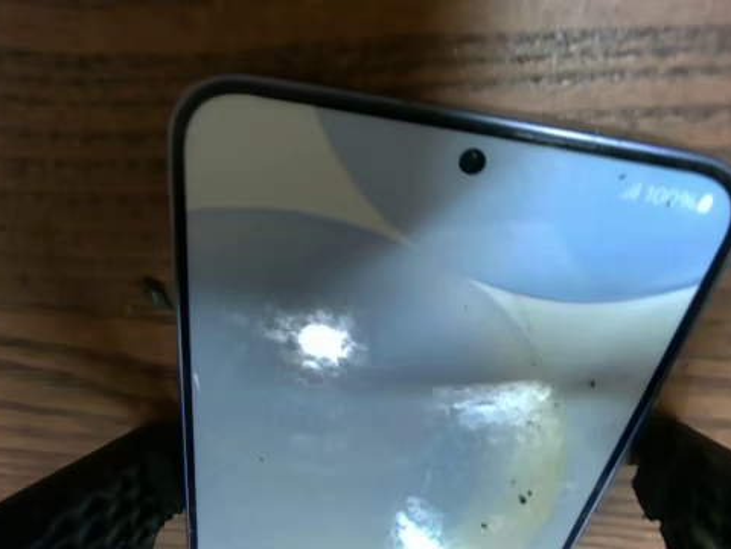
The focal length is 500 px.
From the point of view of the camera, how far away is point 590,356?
0.078 metres

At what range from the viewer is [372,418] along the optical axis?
0.083 m

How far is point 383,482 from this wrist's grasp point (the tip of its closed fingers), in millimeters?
8

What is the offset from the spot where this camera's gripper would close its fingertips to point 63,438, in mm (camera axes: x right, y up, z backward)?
(-64, 2, -4)

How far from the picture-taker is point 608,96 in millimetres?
64

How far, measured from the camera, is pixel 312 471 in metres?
0.089

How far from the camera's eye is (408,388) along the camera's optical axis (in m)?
0.080

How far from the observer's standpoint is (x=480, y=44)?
0.203ft

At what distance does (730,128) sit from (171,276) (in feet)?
0.279

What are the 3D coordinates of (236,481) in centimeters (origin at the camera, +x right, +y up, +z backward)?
(-2.3, -3.8, -9.2)

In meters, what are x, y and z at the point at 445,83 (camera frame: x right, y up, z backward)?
(0.011, 0.025, -0.064)

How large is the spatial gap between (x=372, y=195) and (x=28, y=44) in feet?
0.157

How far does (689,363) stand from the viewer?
8.3 centimetres

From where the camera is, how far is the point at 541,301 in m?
0.073

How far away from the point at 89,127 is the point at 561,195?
0.066 metres

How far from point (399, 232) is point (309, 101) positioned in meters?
0.021

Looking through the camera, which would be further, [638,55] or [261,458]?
[261,458]

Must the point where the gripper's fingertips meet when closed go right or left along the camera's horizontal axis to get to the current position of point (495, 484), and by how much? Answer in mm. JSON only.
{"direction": "right", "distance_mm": 18}

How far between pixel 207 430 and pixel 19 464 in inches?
1.82

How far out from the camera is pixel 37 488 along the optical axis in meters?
0.067

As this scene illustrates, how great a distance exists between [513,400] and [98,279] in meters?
0.070

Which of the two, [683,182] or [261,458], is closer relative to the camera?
[683,182]

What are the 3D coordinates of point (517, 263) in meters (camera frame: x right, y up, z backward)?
(0.022, 0.002, -0.071)

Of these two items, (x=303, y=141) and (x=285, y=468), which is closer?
(x=303, y=141)
